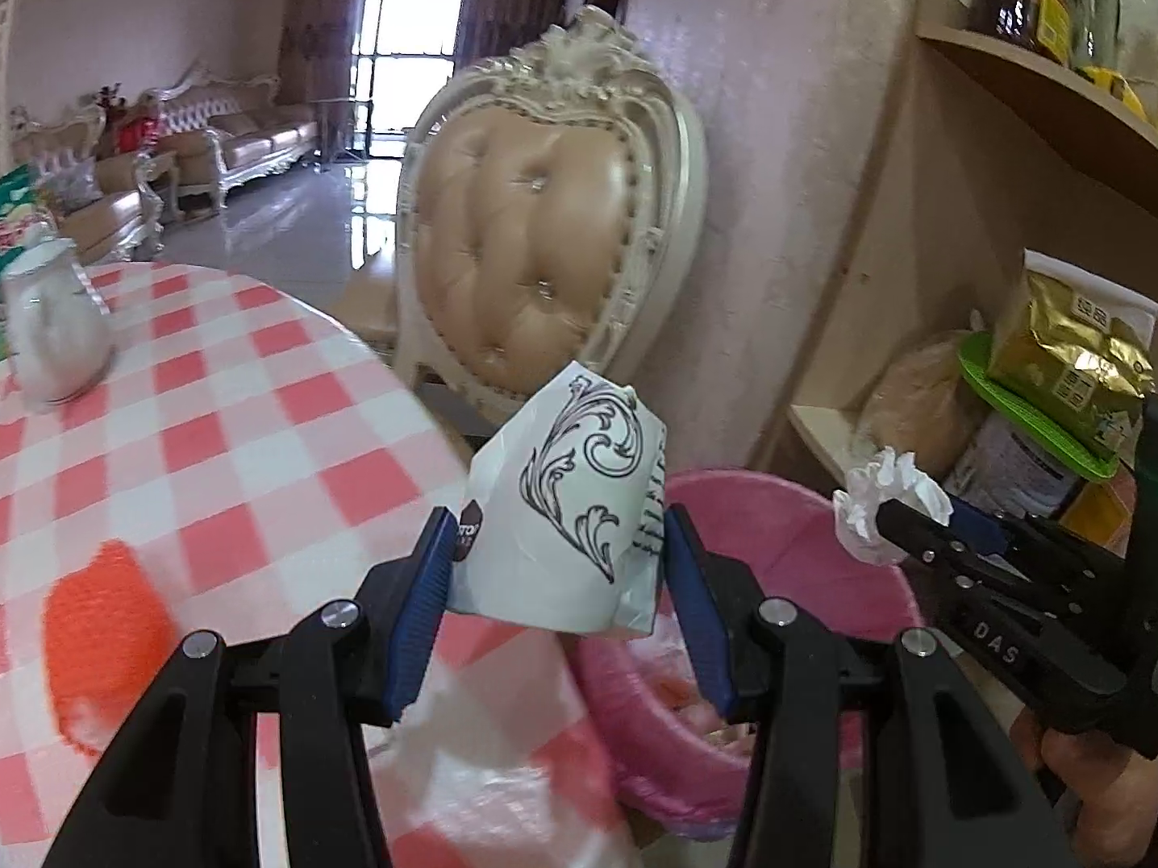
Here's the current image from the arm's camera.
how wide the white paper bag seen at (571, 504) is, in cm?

4.8

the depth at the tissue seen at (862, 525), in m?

0.208

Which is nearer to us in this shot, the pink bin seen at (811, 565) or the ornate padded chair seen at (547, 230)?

pink bin

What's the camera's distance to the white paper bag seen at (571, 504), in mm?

104

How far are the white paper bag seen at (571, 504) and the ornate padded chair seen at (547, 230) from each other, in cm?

47.3

